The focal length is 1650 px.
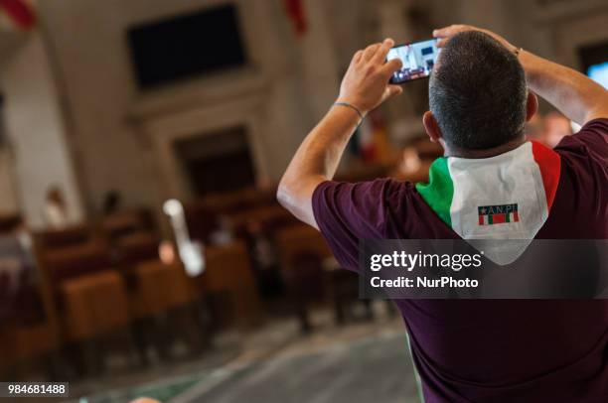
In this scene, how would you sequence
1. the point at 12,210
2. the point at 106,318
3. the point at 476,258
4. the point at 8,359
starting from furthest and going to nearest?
the point at 12,210 → the point at 106,318 → the point at 8,359 → the point at 476,258

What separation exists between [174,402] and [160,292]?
7.17 metres

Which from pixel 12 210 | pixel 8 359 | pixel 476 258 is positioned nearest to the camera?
pixel 476 258

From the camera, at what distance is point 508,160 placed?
159 centimetres

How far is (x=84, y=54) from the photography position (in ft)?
78.2

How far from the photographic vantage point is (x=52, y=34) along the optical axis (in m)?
23.3

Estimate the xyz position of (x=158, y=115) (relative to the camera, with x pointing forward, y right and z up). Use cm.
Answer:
(2402, -212, 125)

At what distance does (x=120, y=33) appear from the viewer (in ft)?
78.4

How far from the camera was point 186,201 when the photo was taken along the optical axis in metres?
24.4

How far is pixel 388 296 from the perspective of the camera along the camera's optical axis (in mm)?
1719

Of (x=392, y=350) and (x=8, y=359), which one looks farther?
(x=8, y=359)

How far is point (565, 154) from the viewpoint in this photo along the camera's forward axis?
5.42 ft

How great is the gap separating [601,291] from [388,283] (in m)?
0.22

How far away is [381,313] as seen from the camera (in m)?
9.80

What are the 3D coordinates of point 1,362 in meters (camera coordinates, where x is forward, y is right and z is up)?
(7.39, -1.36, -0.72)

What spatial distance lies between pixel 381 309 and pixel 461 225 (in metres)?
8.49

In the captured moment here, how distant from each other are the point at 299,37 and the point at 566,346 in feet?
70.4

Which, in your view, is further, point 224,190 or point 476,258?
point 224,190

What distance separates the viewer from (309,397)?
3.43 meters

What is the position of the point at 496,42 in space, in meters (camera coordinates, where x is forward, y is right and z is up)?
(1.62, 0.19, 0.16)

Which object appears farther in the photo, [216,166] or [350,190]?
[216,166]

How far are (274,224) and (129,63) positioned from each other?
12.6 m

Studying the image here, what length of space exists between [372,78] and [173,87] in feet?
72.1
